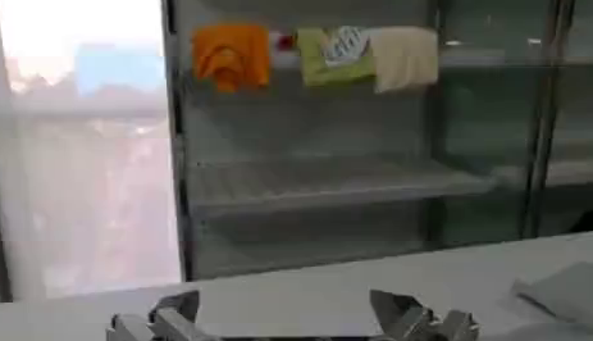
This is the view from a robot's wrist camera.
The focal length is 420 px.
camera-to-point at [423, 224] distance: 5.5 feet
camera-to-point at [515, 153] distance: 4.1 feet
camera-to-point at [164, 95] distance: 5.0 feet
camera-to-point at [208, 236] distance: 4.8 feet
camera-to-point at [85, 151] distance: 4.9 feet
